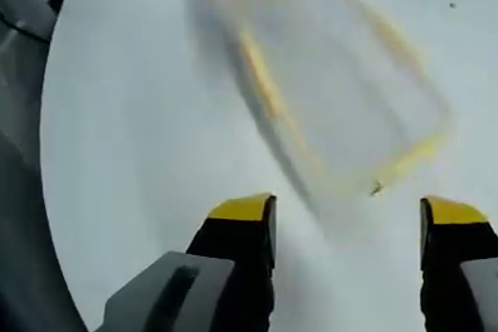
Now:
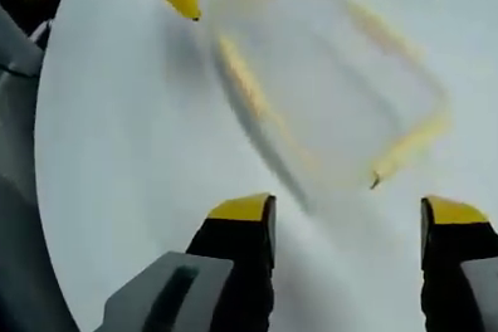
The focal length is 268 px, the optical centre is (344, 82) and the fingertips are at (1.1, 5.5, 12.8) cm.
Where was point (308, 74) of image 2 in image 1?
[323, 78]
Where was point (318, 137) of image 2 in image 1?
[327, 141]
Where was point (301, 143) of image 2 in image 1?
[310, 145]
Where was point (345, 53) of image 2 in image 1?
[360, 61]
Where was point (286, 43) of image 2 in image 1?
[304, 43]
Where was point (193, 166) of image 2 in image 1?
[202, 155]
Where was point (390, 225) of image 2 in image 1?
[388, 231]
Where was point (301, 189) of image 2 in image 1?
[306, 189]
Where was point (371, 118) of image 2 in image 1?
[378, 128]
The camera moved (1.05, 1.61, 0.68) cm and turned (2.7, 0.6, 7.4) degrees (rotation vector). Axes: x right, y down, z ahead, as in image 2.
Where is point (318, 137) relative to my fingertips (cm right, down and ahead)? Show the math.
Same point in image 1: (327, 141)
Lens distortion: small
Without the rotation = (327, 141) rotated by (-2.7, -0.6, -7.4) degrees = (333, 156)
Parallax in y = 156 - 137 = 19 px
Pixels from centre = 156 - 82 = 74 px
Depth = (focal length * move down - pixels from centre * move ahead) / parallax = (268 * 1.61 - 74 * 0.68) / 19 = (431.48 - 50.32) / 19 = 381.16 / 19 = 20.1 cm
Right of the camera = (x - centre x) * depth / focal length = (318 - 344) * 20.1 / 268 = -2.0 cm
Down from the camera = (y - centre y) * depth / focal length = (137 - 82) * 20.1 / 268 = 4.1 cm
From the fingertips = (right, down, depth) - fingertips = (-2.0, 4.1, 20.1) - (1.1, 5.5, 12.8) = (-3.1, -1.4, 7.3) cm
Is that point where the fingertips would close? no
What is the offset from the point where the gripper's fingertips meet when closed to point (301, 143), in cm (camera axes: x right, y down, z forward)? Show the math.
Same point in image 1: (310, 145)
Lens distortion: small
Without the rotation = (310, 145) rotated by (-2.7, -0.6, -7.4) degrees = (316, 163)
Parallax in y = 163 - 143 = 20 px
Pixels from centre = 163 - 82 = 81 px
Depth = (focal length * move down - pixels from centre * move ahead) / parallax = (268 * 1.61 - 81 * 0.68) / 20 = (431.48 - 55.08) / 20 = 376.4 / 20 = 18.8 cm
Right of the camera: about -3.1 cm
Down from the camera: about 4.5 cm
From the fingertips = (right, down, depth) - fingertips = (-3.1, 4.5, 18.8) - (1.1, 5.5, 12.8) = (-4.2, -1.0, 6.0) cm
Is that point where the fingertips would close? no
